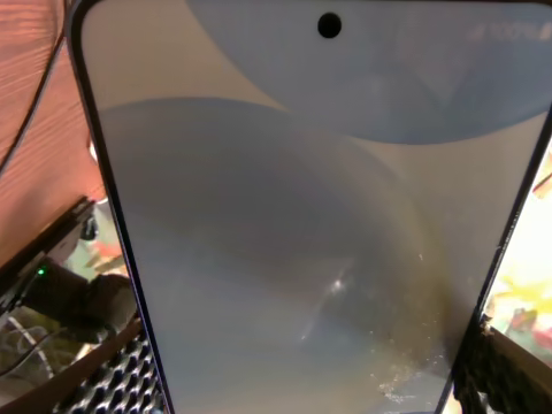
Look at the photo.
the point at (380, 288) distance from lens	7.4 centimetres
proximity winner the point at (53, 61) vs the point at (162, 234)	the point at (162, 234)
camera-to-point at (237, 254) distance	7.3 centimetres
the point at (491, 335) observed depth	7.8 centimetres
depth at the point at (269, 189)	6.6 centimetres
estimated depth of the point at (336, 349)	8.2 centimetres
